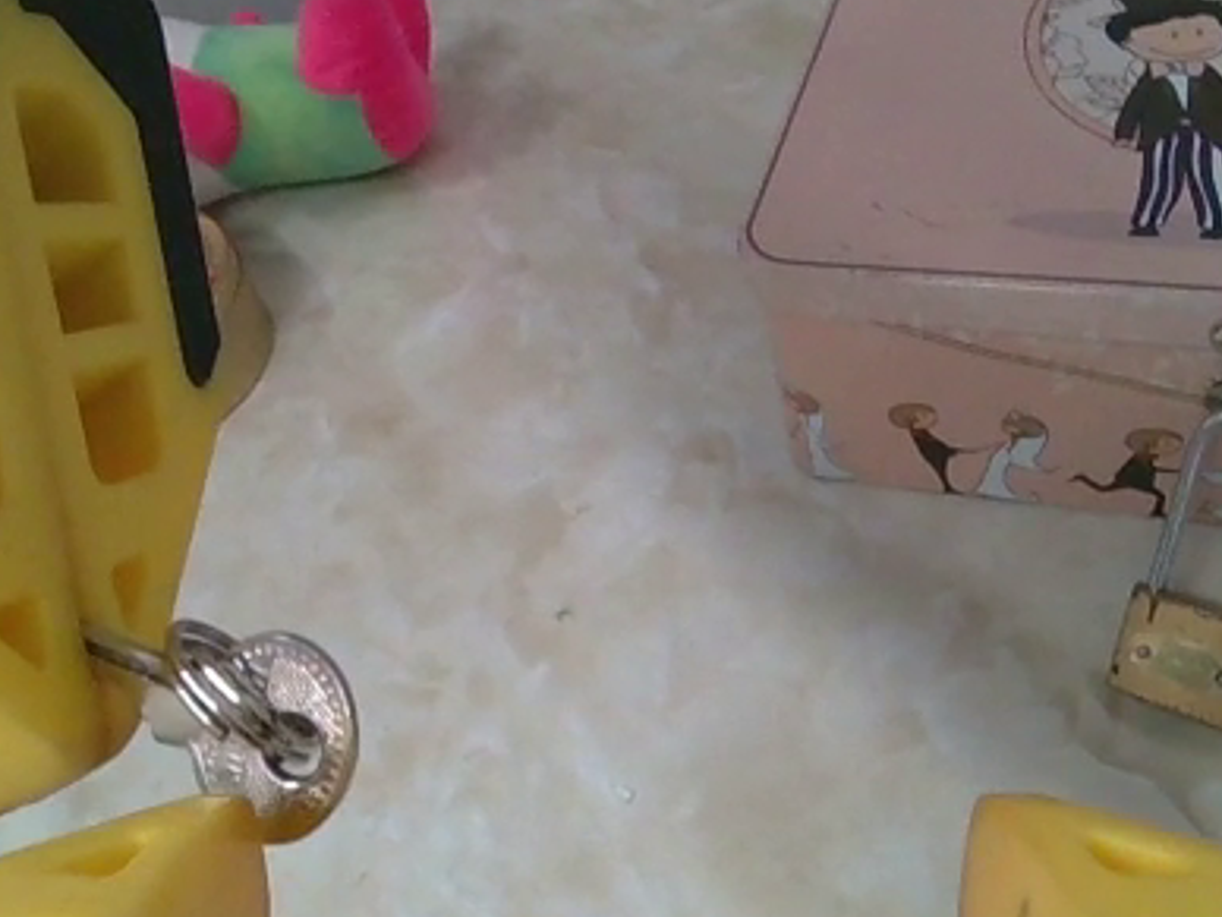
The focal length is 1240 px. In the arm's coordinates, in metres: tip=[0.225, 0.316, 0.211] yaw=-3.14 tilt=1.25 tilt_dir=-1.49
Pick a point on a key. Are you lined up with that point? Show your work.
Key: at (300, 742)
Where the gripper would land, going straight down: below the image
Offset right in the image ~ -0.023 m
Offset up in the image ~ 0.007 m
Image right, in the arm's axes = (cos(yaw), sin(yaw)) = (cos(-3.14), sin(-3.14)) = (-1.000, -0.002)
Image up, in the arm's axes = (-sin(yaw), cos(yaw)) = (0.002, -1.000)
Move = offset right * image right + offset up * image up = -0.023 * (-1.000, -0.002) + 0.007 * (0.002, -1.000) = (0.023, -0.007) m
Goal = tip + move = (0.225, 0.316) + (0.023, -0.007) = (0.248, 0.309) m
Distance to move = sqrt(0.023**2 + (-0.007)**2) = 0.024 m
Lined up (within 0.02 m)? 0.024 >= 0.02, so no
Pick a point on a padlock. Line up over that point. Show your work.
Padlock: at (1188, 657)
Where the gripper would land, going straight down: below the image
Offset right in the image ~ 0.093 m
Offset up in the image ~ 0.116 m
Image right, in the arm's axes = (cos(yaw), sin(yaw)) = (cos(-3.14), sin(-3.14)) = (-1.000, -0.002)
Image up, in the arm's axes = (-sin(yaw), cos(yaw)) = (0.002, -1.000)
Move = offset right * image right + offset up * image up = 0.093 * (-1.000, -0.002) + 0.116 * (0.002, -1.000) = (-0.093, -0.116) m
Goal = tip + move = (0.225, 0.316) + (-0.093, -0.116) = (0.132, 0.200) m
Distance to move = sqrt((-0.093)**2 + (-0.116)**2) = 0.149 m
Already lined up (within 0.02 m)? 0.149 >= 0.02, so no
